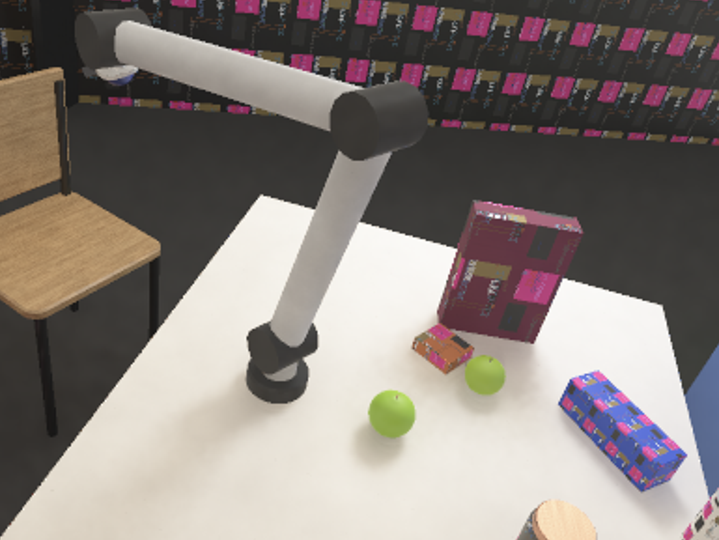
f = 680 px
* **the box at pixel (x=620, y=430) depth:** 46.2 in
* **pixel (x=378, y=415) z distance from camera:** 43.7 in
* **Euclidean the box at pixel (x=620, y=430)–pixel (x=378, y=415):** 16.2 in
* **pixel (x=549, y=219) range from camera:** 50.7 in
